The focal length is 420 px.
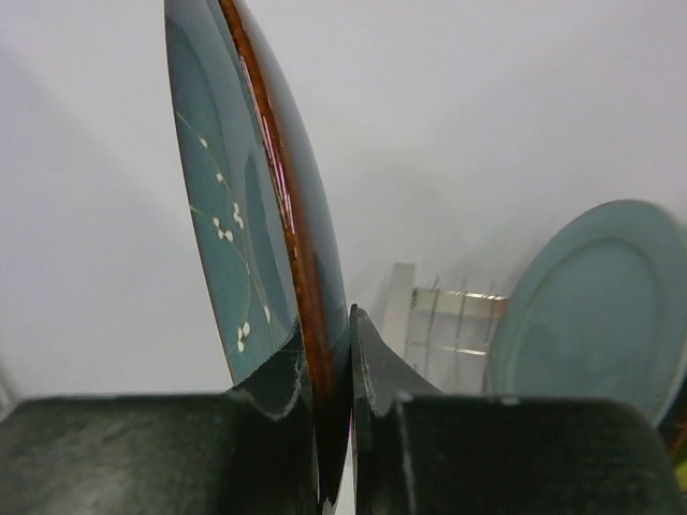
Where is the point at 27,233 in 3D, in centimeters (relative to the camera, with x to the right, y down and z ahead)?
(-42.5, -3.4, 56.2)

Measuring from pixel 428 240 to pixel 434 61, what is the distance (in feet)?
0.571

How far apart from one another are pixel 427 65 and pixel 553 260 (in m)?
0.207

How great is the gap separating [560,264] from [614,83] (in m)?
0.158

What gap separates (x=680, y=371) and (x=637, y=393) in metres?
0.034

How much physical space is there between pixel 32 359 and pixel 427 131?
0.741 meters

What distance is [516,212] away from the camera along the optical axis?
0.415 meters

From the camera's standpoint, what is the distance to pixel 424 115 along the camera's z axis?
1.283 feet

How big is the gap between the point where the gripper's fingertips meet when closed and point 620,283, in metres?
0.233

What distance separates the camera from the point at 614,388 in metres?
0.257

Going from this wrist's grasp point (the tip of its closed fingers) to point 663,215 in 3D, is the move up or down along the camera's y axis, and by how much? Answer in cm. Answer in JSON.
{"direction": "up", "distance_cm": 4.7}

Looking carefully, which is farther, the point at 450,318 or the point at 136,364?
the point at 136,364

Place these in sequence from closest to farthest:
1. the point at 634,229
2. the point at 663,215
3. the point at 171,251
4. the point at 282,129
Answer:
the point at 282,129
the point at 663,215
the point at 634,229
the point at 171,251

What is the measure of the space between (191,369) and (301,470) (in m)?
0.632

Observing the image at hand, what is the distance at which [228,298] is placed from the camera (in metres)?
0.219

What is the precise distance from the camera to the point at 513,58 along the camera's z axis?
1.167 feet

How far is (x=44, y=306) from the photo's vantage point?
629mm

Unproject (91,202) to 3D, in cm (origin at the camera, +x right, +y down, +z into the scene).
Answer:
(-31.0, -7.0, 51.7)

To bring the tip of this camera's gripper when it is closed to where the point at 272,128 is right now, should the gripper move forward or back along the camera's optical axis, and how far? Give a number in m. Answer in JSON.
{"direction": "back", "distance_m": 0.057}

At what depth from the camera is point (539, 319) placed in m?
0.373

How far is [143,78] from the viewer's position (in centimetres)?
43.0

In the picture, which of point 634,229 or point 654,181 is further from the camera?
point 654,181

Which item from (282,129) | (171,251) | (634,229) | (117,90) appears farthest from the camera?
(171,251)

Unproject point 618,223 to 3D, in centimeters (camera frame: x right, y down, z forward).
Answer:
(19.8, -2.5, 29.6)

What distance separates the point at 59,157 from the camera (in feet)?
1.627

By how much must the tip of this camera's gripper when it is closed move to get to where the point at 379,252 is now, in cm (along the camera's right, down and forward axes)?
(4.4, -2.7, 31.8)
